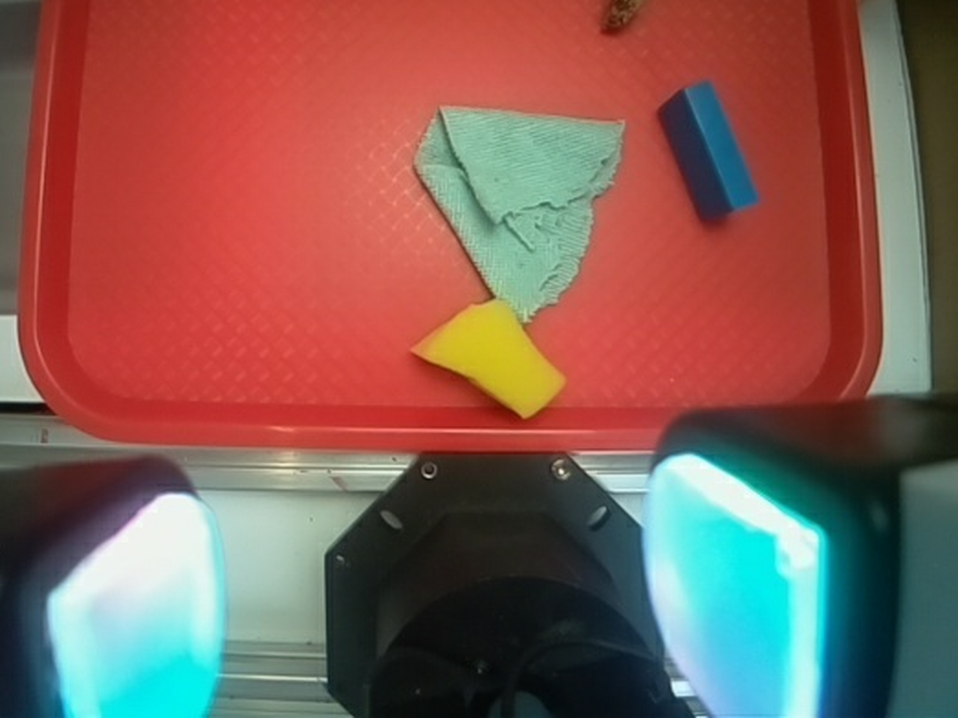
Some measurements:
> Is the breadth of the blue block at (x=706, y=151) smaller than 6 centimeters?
Yes
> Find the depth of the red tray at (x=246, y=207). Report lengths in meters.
Approx. 0.307 meters
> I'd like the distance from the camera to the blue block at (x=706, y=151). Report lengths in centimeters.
Approx. 28.7 centimeters
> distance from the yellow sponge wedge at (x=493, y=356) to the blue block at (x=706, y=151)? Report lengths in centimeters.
Approx. 14.2 centimeters
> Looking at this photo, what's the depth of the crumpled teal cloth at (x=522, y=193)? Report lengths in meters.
Approx. 0.299 meters
